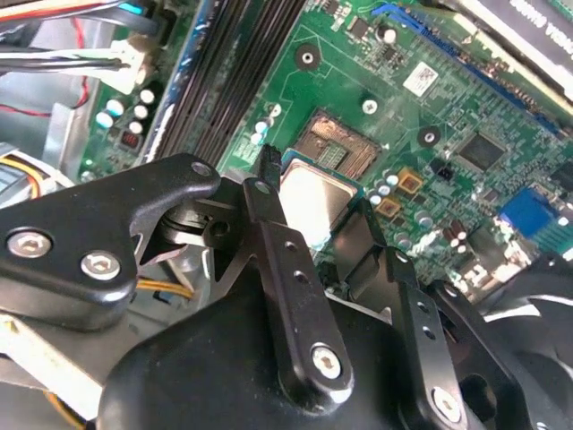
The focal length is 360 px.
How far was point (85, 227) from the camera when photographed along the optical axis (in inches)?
2.77

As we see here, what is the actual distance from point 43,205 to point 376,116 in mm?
151

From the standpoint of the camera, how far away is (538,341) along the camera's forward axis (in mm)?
151

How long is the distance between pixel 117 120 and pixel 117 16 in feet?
0.21

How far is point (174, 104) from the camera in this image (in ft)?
0.54

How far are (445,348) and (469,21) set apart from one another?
0.09 m

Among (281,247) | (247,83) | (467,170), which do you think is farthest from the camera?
(467,170)

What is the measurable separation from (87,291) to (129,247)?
0.01 meters

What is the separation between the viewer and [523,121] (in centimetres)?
17.7

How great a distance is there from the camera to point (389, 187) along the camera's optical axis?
0.653 feet

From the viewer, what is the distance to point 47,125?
0.651ft

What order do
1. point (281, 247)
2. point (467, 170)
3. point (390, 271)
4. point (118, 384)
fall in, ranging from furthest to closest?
point (467, 170), point (390, 271), point (281, 247), point (118, 384)

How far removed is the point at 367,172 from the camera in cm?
19.4

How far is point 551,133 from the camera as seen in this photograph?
180 millimetres

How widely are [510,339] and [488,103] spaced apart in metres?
0.11

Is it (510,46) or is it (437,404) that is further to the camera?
(510,46)

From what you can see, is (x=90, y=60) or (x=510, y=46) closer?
(x=510, y=46)

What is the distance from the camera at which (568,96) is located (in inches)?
4.02

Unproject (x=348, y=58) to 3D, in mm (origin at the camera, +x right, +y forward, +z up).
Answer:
(29, 164, 71)

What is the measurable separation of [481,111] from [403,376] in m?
0.15

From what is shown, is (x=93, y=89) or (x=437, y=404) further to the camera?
(x=93, y=89)

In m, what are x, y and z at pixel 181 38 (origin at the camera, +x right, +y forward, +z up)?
(-0.047, 0.158, 0.078)

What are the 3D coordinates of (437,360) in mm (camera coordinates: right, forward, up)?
(35, 81, -34)
